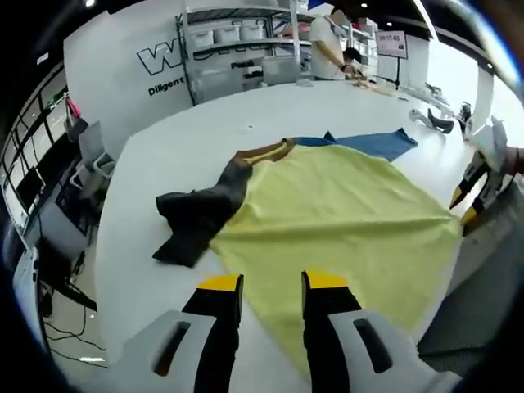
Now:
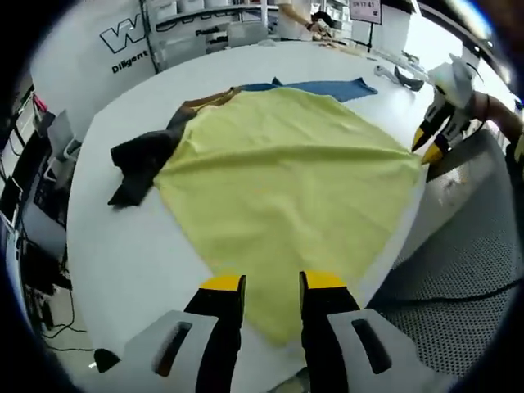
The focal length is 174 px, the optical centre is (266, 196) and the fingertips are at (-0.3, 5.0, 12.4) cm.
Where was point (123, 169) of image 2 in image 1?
[170, 222]
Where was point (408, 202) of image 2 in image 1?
[446, 267]
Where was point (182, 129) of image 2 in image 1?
[243, 192]
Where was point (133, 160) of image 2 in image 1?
[186, 218]
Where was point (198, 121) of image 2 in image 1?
[258, 181]
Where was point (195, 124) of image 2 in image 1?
[255, 184]
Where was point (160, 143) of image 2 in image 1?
[219, 205]
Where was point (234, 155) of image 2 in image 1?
[301, 229]
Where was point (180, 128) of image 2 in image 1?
[241, 190]
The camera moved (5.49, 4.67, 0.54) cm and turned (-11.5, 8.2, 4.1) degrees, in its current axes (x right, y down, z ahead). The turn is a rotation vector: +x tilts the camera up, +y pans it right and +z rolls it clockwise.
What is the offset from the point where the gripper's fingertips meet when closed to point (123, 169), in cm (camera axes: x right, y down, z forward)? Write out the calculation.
Match in image 1: (170, 222)
Lens distortion: too large to triangulate
Depth ≈ 19.5 cm
Right of the camera ≈ -21.7 cm
Down from the camera ≈ -4.0 cm
From the fingertips = (right, down, depth) − fingertips = (-21.7, -4.0, 19.5) − (-0.3, 5.0, 12.4) = (-21.4, -9.0, 7.1) cm
Between the fingers? no
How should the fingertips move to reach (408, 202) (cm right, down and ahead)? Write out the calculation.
Match in image 1: (446, 267)
Lens distortion: too large to triangulate
Depth ≈ 17.8 cm
Right of the camera ≈ 19.4 cm
Down from the camera ≈ 0.9 cm
From the fingertips = (right, down, depth) − fingertips = (19.4, 0.9, 17.8) − (-0.3, 5.0, 12.4) = (19.7, -4.1, 5.4) cm
Between the fingers? no
